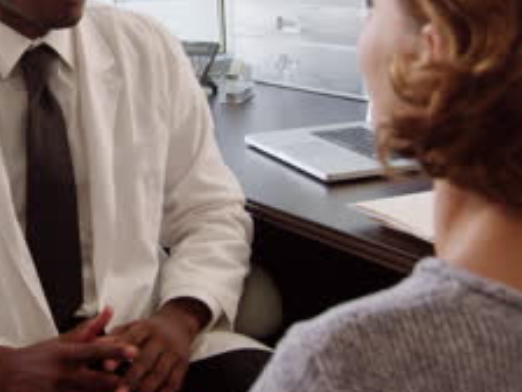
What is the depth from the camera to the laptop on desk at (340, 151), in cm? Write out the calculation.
Edge pixels: (244, 138), (415, 165)
True size across the view: about 31.4 cm
Apparent size = sqrt((415 - 244)^2 + (165 - 138)^2) = 173 px
Focal length: about 1030 px
Distance from the camera = focal length * true size / apparent size = 1030 * 31.4 / 173 = 186.9 cm
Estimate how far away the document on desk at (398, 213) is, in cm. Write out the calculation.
Edge pixels: (352, 206), (433, 205)
True size across the view: about 11.2 cm
Apparent size = sqrt((433 - 352)^2 + (206 - 205)^2) = 81 px
Distance from the camera = focal length * true size / apparent size = 1030 * 11.2 / 81 = 142.4 cm
